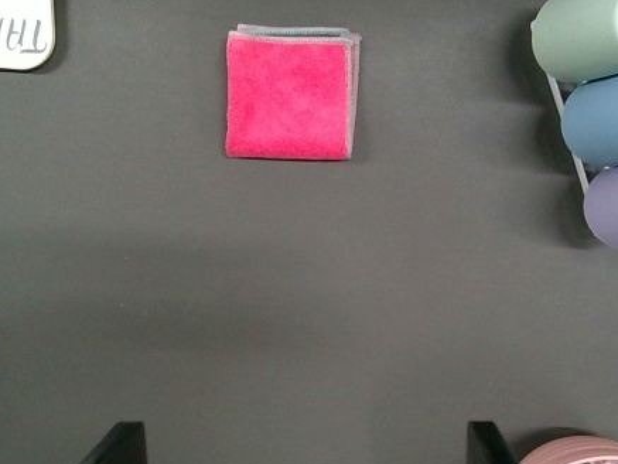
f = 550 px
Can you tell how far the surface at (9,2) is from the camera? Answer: ~0.535 meters
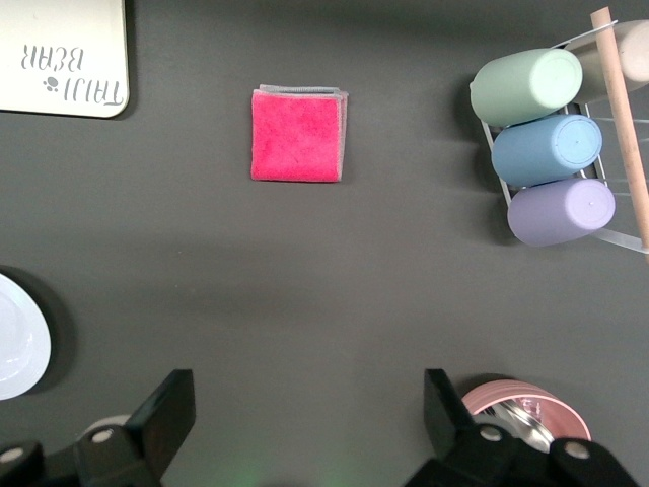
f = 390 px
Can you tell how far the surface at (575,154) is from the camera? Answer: ~0.387 meters
